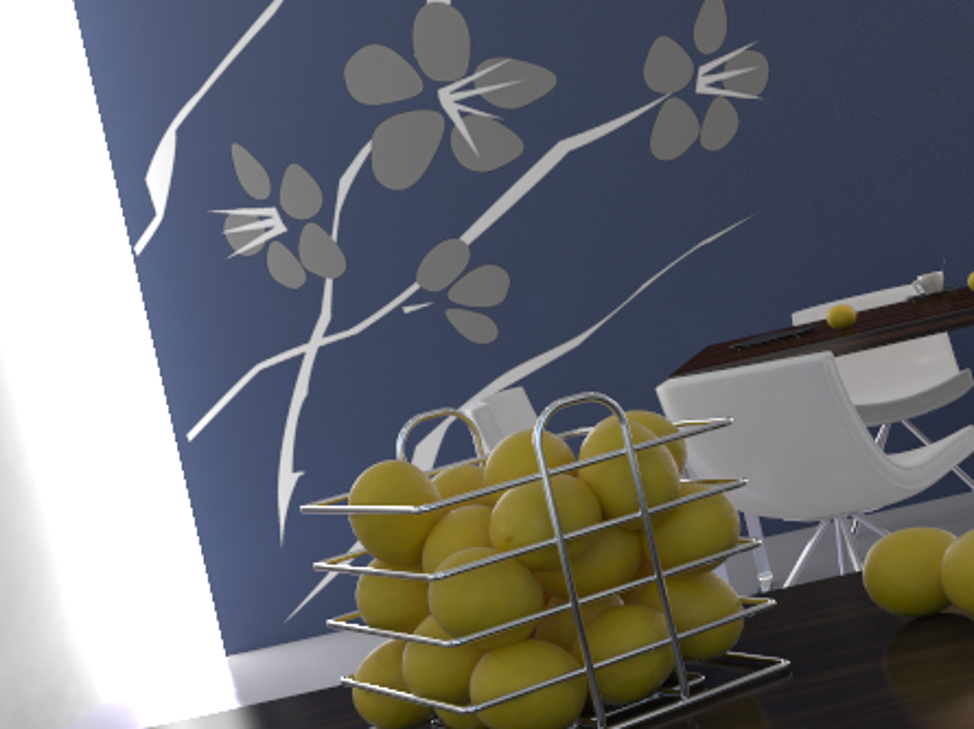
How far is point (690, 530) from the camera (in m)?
1.045
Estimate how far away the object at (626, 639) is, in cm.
104.3
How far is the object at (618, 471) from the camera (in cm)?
105.3
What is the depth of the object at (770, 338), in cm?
555.5
